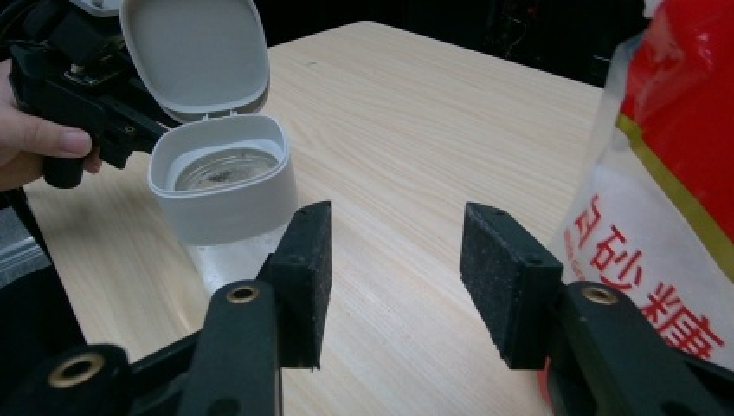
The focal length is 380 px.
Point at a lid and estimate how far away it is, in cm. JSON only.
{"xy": [194, 39], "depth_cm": 22.7}
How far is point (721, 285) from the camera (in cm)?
10.7
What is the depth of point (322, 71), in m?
0.546
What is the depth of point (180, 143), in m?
0.227
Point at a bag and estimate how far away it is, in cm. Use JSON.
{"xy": [643, 238], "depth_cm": 13.3}
